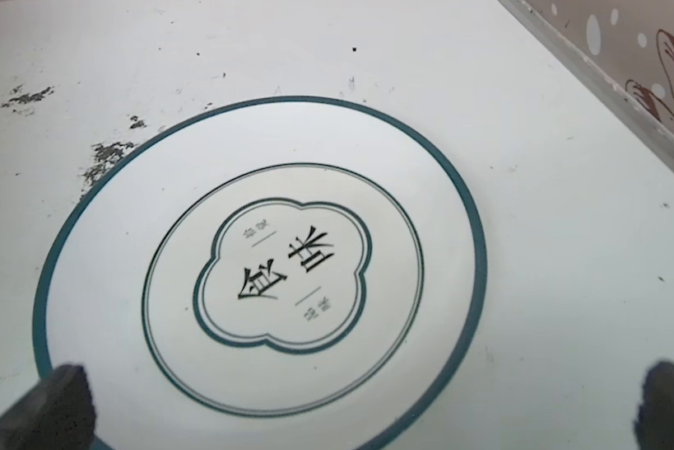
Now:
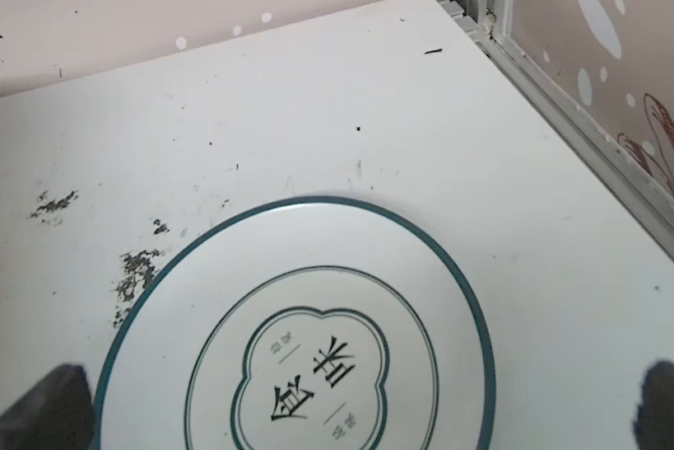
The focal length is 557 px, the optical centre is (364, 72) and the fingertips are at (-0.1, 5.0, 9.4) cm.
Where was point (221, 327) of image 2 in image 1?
[192, 211]
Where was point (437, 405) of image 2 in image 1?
[420, 296]
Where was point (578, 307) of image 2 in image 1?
[581, 216]
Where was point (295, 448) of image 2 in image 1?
[261, 326]
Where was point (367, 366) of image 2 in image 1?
[347, 255]
